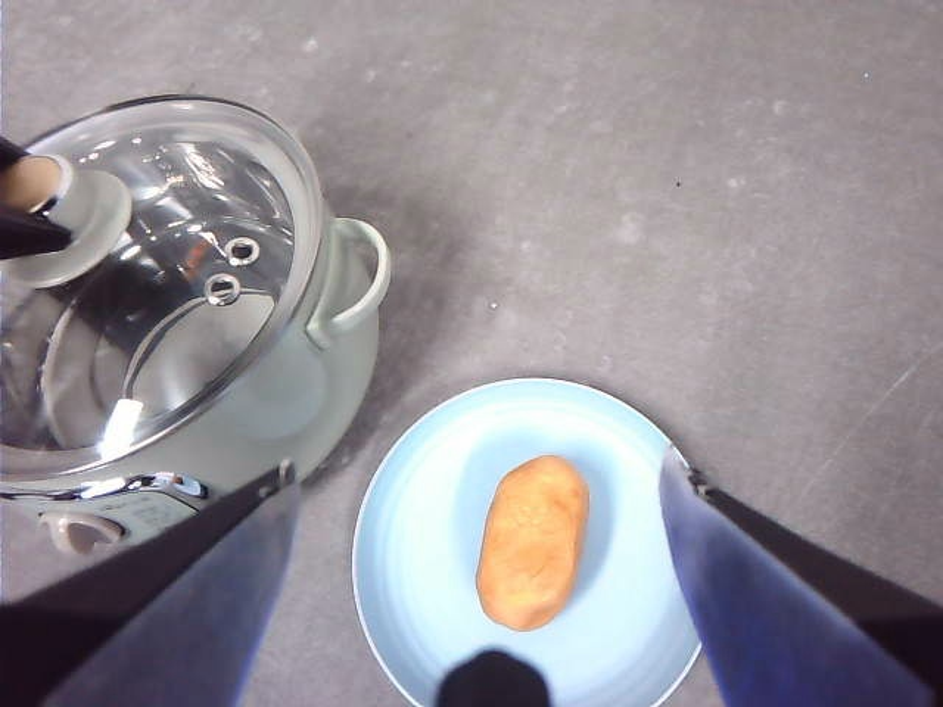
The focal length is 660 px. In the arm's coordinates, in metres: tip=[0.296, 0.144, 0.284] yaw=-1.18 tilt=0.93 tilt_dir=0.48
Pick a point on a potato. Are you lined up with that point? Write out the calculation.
Potato: pixel (535, 523)
Where the gripper would land if lowered straight down: (534, 659)
Offset right in the image ≈ 0.004 m
Offset up in the image ≈ 0.055 m
Image right, in the arm's axes = (cos(yaw), sin(yaw)) = (cos(-1.18), sin(-1.18)) = (0.381, -0.925)
Image up, in the arm's axes = (-sin(yaw), cos(yaw)) = (0.925, 0.381)
Move = offset right × image right + offset up × image up = 0.004 × (0.381, -0.925) + 0.055 × (0.925, 0.381) = (0.052, 0.017) m
Target = tip + move = (0.296, 0.144) + (0.052, 0.017) = (0.348, 0.161) m
Distance to move = √(0.052² + 0.017²) = 0.055 m
Lined up (within 0.02 m)? 0.055 ≥ 0.02, so no
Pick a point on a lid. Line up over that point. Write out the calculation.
Lid: pixel (115, 354)
Where the gripper would land if lowered straight down: (534, 659)
Offset right in the image ≈ -0.280 m
Offset up in the image ≈ 0.188 m
Image right, in the arm's axes = (cos(yaw), sin(yaw)) = (cos(-1.18), sin(-1.18)) = (0.381, -0.925)
Image up, in the arm's axes = (-sin(yaw), cos(yaw)) = (0.925, 0.381)
Move = offset right × image right + offset up × image up = -0.280 × (0.381, -0.925) + 0.188 × (0.925, 0.381) = (0.067, 0.331) m
Target = tip + move = (0.296, 0.144) + (0.067, 0.331) = (0.363, 0.475) m
Distance to move = √(0.067² + 0.331²) = 0.338 m
Already lined up (within 0.02 m)? 0.338 ≥ 0.02, so no
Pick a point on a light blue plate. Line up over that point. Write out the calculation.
Light blue plate: pixel (621, 647)
Where the gripper would land if lowered straight down: (534, 659)
Offset right in the image ≈ 0.047 m
Offset up in the image ≈ 0.006 m
Image right, in the arm's axes = (cos(yaw), sin(yaw)) = (cos(-1.18), sin(-1.18)) = (0.381, -0.925)
Image up, in the arm's axes = (-sin(yaw), cos(yaw)) = (0.925, 0.381)
Move = offset right × image right + offset up × image up = 0.047 × (0.381, -0.925) + 0.006 × (0.925, 0.381) = (0.023, -0.041) m
Target = tip + move = (0.296, 0.144) + (0.023, -0.041) = (0.319, 0.103) m
Distance to move = √(0.023² + (-0.041)²) = 0.047 m
Already lined up (within 0.02 m)? 0.047 ≥ 0.02, so no
